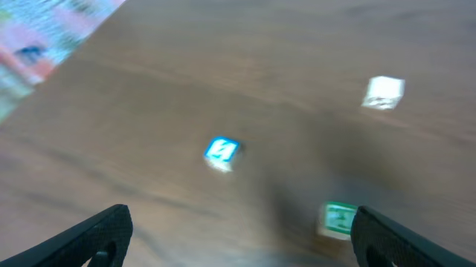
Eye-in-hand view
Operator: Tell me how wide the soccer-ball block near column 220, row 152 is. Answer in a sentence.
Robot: A grasp on the soccer-ball block near column 220, row 152 requires a jaw opening of about 3.6 cm.
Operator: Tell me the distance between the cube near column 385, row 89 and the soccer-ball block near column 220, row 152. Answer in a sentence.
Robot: As the crow flies, the cube near column 385, row 89 to the soccer-ball block near column 220, row 152 is 23.3 cm.
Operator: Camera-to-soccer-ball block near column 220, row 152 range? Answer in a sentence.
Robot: Relative to the camera, the soccer-ball block near column 220, row 152 sits at a depth of 29.8 cm.
